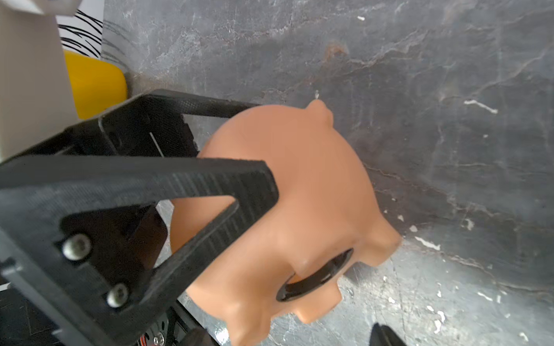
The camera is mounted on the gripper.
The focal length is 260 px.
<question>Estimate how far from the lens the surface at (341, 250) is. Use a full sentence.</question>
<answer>The camera is separated from the surface at (341, 250) by 9.9 cm.</answer>
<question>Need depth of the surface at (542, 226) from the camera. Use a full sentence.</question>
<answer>From where the picture was taken, the surface at (542, 226) is about 11.5 cm away.</answer>
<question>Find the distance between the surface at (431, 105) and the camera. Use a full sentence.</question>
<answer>The distance from the camera to the surface at (431, 105) is 14.8 cm.</answer>
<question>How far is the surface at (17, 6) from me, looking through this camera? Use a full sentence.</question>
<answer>The distance between the lens and the surface at (17, 6) is 10.1 cm.</answer>
